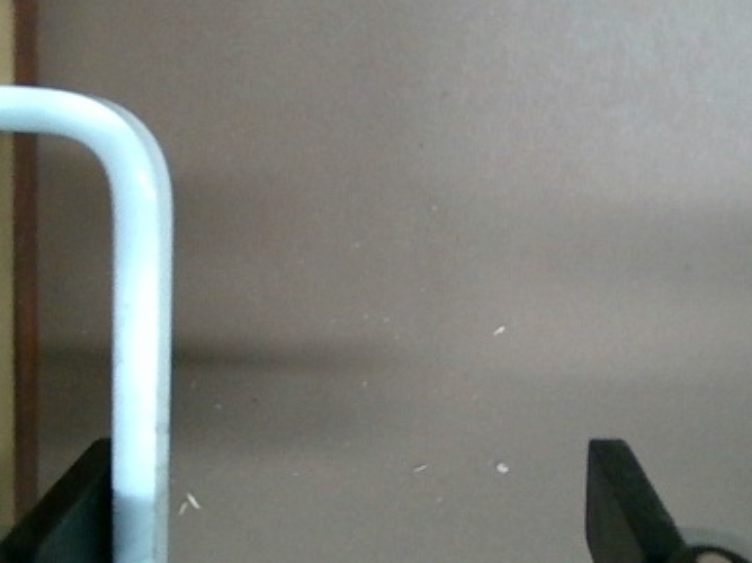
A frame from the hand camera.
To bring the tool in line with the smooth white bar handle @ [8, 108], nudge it left.
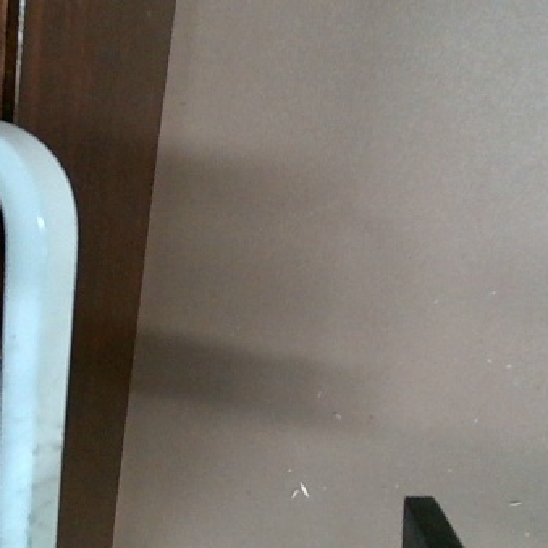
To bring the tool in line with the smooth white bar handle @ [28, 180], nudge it left.
